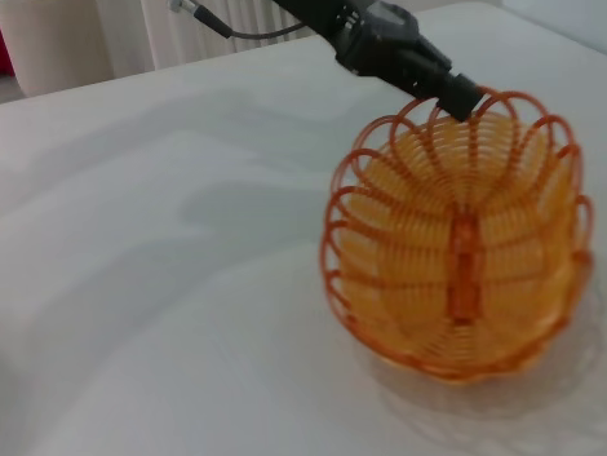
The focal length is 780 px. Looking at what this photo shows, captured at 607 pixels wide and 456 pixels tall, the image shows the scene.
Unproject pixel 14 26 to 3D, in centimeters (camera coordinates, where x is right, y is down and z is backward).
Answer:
(-60.5, -42.3, -163.9)

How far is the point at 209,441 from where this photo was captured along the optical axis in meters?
0.332

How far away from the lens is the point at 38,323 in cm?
42.5

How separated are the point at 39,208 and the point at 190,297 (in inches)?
6.96

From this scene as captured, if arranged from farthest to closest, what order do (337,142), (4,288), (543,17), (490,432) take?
(543,17), (337,142), (4,288), (490,432)

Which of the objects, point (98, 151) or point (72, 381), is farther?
point (98, 151)

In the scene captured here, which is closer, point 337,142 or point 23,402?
point 23,402

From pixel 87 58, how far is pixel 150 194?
1.253 metres

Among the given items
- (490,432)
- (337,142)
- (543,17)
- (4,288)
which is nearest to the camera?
(490,432)

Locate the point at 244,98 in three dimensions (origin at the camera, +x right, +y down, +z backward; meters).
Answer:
(-0.051, -0.112, -0.673)

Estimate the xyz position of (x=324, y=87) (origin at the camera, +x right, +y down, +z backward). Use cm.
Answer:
(1.8, -12.2, -67.2)

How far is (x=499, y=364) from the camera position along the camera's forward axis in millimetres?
336

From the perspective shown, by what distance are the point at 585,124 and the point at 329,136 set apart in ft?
0.587

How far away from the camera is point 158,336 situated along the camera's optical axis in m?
0.400

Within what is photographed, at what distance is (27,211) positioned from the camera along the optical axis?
544 millimetres

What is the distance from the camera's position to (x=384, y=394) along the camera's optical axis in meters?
0.342

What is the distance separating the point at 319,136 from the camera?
1.918ft

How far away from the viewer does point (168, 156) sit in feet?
1.932

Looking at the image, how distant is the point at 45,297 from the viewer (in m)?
0.445

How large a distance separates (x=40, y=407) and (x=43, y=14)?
1.415m

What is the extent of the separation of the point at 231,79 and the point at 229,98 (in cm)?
5.0

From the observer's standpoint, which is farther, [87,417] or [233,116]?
[233,116]

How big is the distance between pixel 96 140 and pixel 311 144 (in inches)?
7.33
